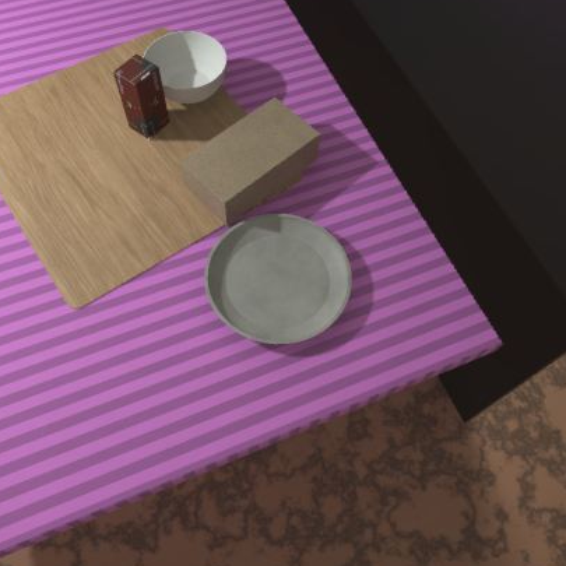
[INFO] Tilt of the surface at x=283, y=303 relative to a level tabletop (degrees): 0
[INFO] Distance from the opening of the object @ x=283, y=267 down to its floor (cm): 1.4
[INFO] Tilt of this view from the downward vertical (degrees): 27
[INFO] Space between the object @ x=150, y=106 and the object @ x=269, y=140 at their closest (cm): 9.4
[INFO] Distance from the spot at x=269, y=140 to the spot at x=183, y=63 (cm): 22.6
